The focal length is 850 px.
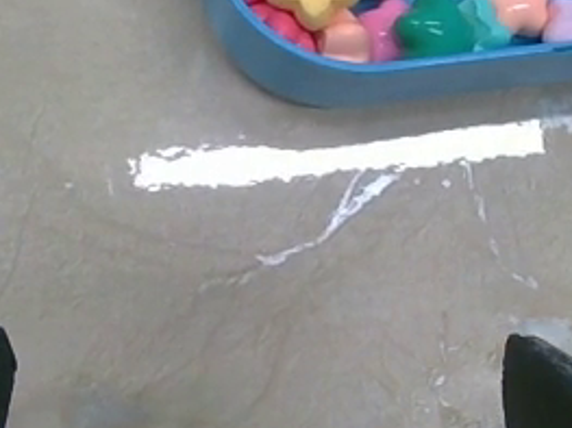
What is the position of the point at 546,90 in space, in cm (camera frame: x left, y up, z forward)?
(-8.0, 3.8, 25.8)

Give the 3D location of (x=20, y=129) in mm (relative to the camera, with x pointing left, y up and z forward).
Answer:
(71, 23, 230)

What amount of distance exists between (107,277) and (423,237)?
8.9 centimetres

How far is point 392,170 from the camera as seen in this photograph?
246 mm

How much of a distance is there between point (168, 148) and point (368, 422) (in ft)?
0.31

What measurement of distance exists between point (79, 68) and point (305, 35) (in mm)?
64

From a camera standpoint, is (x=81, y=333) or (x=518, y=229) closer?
(x=81, y=333)

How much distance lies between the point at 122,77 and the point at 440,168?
0.310ft

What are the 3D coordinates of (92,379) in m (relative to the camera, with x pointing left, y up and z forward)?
(0.051, -0.043, 0.223)

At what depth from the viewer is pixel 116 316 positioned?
22.7 centimetres

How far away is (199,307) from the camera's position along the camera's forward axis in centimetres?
23.1

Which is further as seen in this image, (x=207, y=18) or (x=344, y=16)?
(x=207, y=18)

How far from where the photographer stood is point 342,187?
9.55 inches

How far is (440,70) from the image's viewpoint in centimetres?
21.4

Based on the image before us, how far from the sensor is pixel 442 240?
0.24 m

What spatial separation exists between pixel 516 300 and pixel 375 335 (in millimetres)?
44

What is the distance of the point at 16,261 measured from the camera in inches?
8.84

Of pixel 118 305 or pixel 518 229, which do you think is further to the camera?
pixel 518 229

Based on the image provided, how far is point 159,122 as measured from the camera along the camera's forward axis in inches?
9.30

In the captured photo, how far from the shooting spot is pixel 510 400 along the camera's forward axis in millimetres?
144

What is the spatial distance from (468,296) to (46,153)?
12.5 cm
